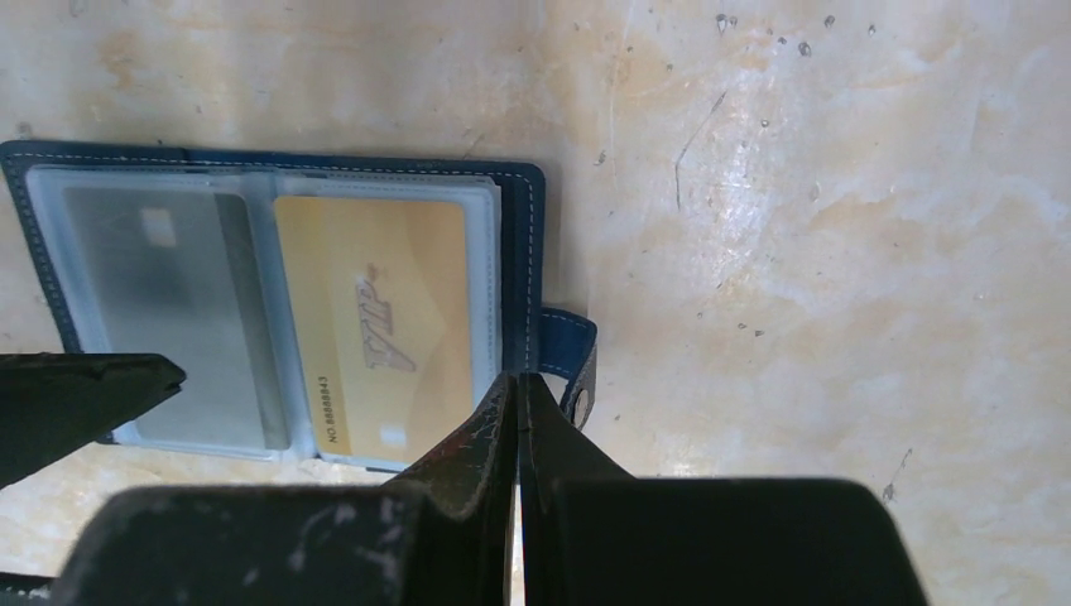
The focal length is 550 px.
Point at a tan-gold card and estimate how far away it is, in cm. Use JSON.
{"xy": [373, 251], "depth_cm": 15.0}
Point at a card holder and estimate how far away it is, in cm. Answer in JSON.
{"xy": [158, 224], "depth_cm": 15.2}
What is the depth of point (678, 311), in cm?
16.0
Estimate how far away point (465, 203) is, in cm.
14.0
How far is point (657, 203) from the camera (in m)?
0.148
